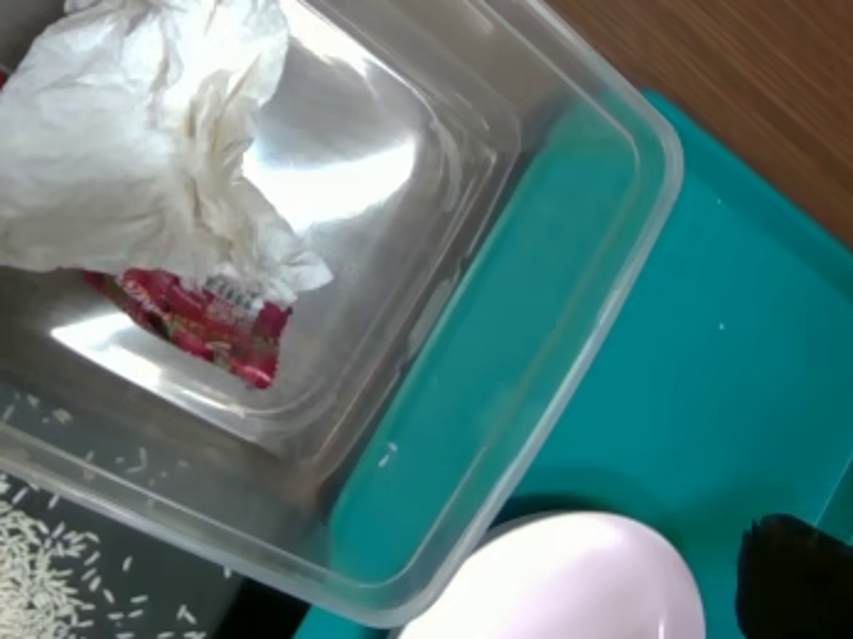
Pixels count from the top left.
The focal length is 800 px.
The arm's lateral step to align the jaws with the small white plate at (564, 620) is ten centimetres to the right.
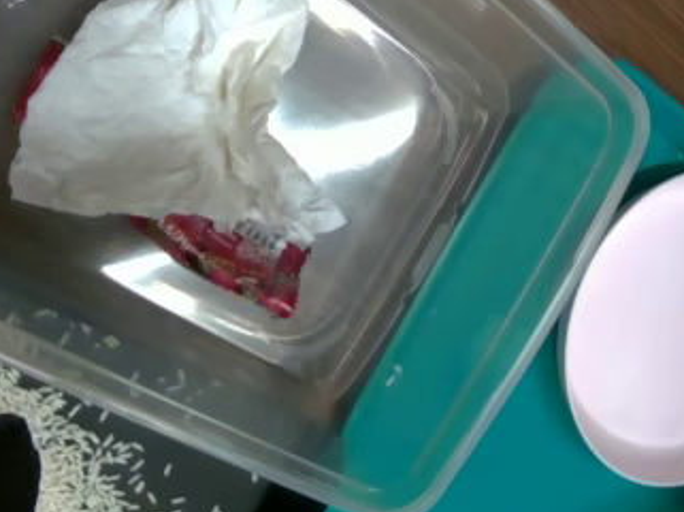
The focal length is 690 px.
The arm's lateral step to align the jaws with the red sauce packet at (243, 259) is five centimetres to the left.
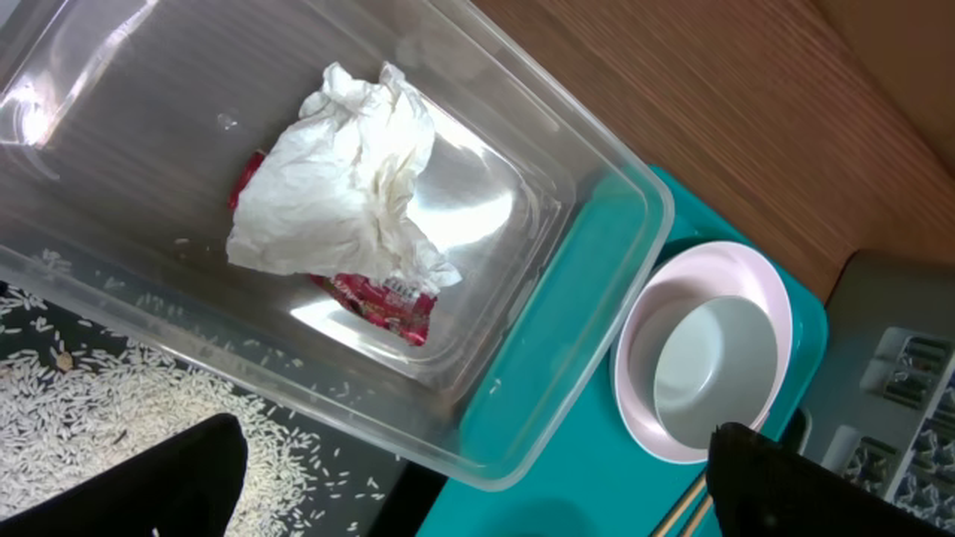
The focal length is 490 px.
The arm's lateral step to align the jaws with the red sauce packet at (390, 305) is five centimetres to the left.
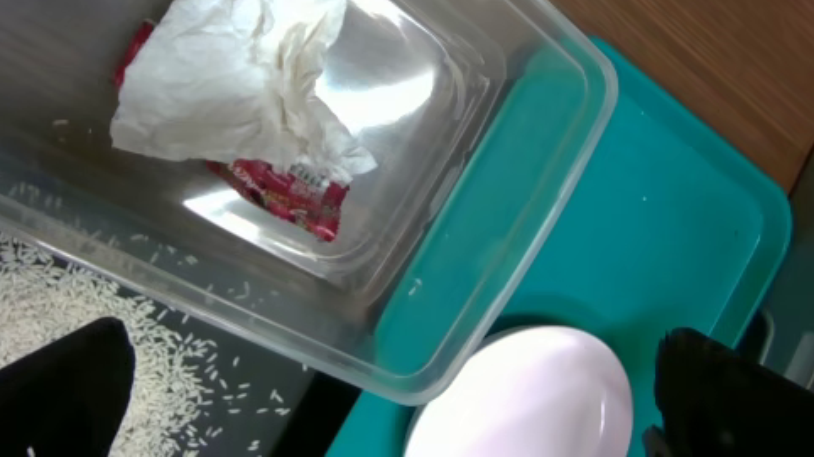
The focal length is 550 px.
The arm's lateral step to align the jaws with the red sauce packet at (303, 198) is five centimetres to the left.
